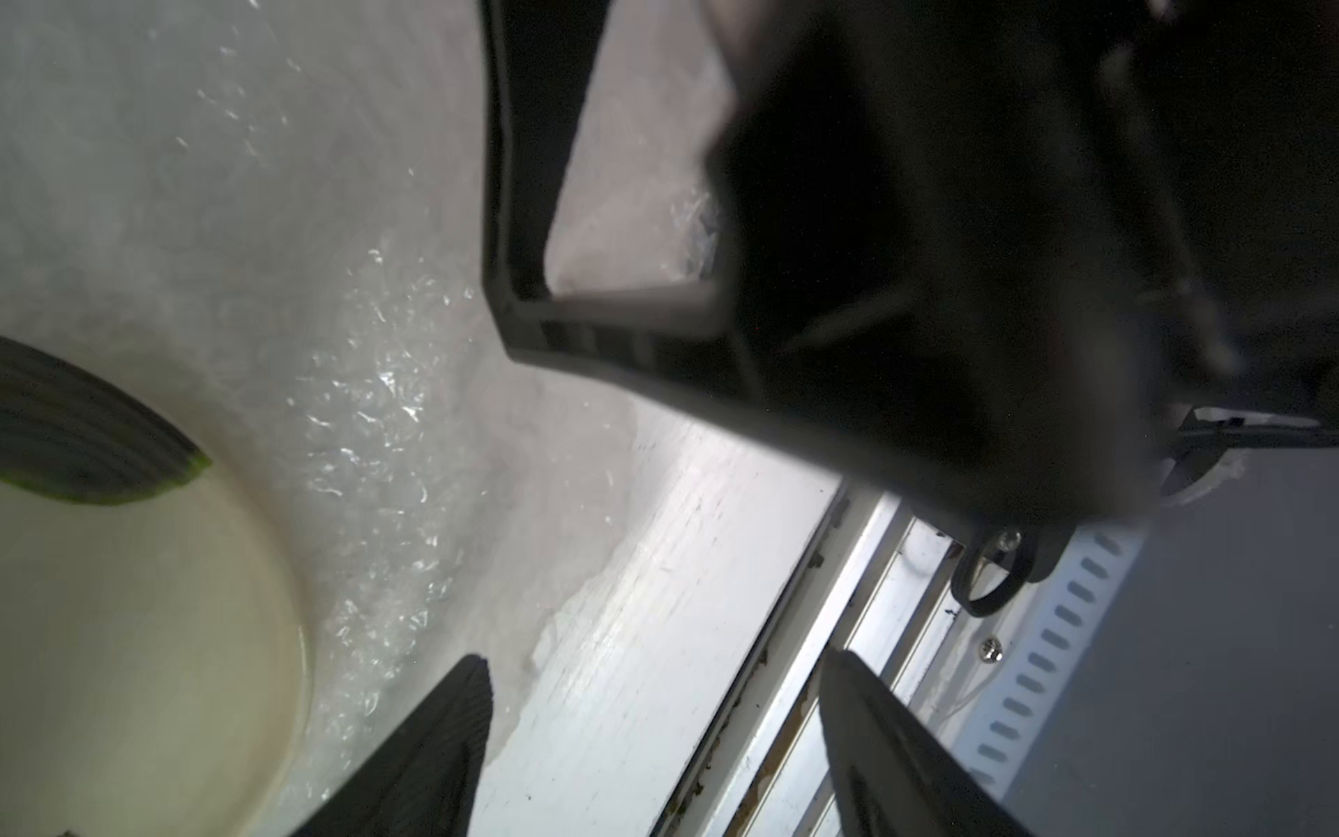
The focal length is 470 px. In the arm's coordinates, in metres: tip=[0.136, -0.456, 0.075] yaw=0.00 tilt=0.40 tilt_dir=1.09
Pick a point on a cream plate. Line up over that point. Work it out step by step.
Cream plate: pixel (146, 617)
Where the gripper would land: (628, 554)
Error right in the picture ≈ -0.133 m
Error up in the picture ≈ -0.005 m
Picture right, in the arm's axes = (cos(yaw), sin(yaw)) = (cos(0.00), sin(0.00)) = (1.000, 0.000)
Picture up, in the arm's axes = (-sin(yaw), cos(yaw)) = (0.000, 1.000)
Move = error right × picture right + error up × picture up = -0.133 × (1.000, 0.000) + (-0.005) × (0.000, 1.000) = (-0.133, -0.005) m
Target = tip + move = (0.136, -0.456) + (-0.133, -0.005) = (0.003, -0.461) m
Length of the move = √((-0.133)² + (-0.005)²) = 0.133 m
Lined up already (within 0.02 m)? 0.133 ≥ 0.02, so no
